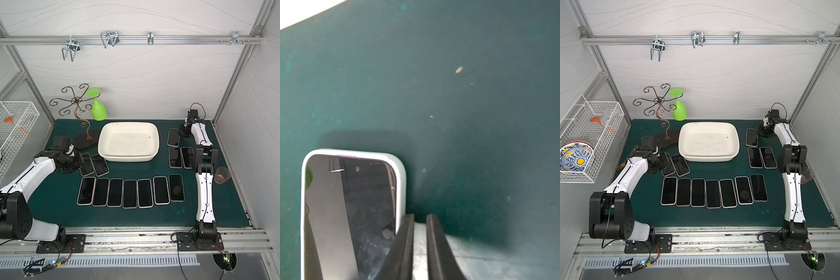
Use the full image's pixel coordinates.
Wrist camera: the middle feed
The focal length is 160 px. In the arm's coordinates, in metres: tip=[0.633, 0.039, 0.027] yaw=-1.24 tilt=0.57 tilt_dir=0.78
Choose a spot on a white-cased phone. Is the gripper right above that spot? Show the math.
White-cased phone: at (352, 206)
Spot straight below the gripper: (416, 226)
Offset right in the image ~ -0.044 m
Offset up in the image ~ 0.008 m
Image right, in the arm's axes = (cos(yaw), sin(yaw)) = (cos(-1.24), sin(-1.24)) = (0.325, -0.946)
Image up, in the arm's axes = (-sin(yaw), cos(yaw)) = (0.946, 0.325)
Move = offset right * image right + offset up * image up = -0.044 * (0.325, -0.946) + 0.008 * (0.946, 0.325) = (-0.007, 0.044) m
Target = tip + move = (0.633, 0.039) + (-0.007, 0.044) = (0.626, 0.083) m
Distance to move = sqrt((-0.007)**2 + 0.044**2) = 0.045 m
Lined up (within 0.02 m)? 0.045 >= 0.02, so no
